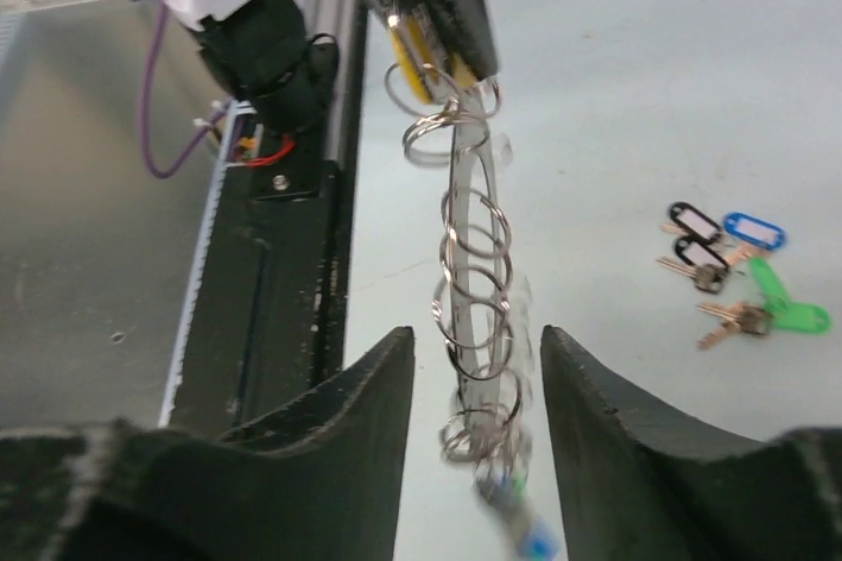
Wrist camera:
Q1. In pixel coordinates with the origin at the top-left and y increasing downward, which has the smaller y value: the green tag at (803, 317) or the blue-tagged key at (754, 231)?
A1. The blue-tagged key.

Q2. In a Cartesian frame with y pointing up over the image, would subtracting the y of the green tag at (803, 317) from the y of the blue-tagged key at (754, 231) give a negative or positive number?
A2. Positive.

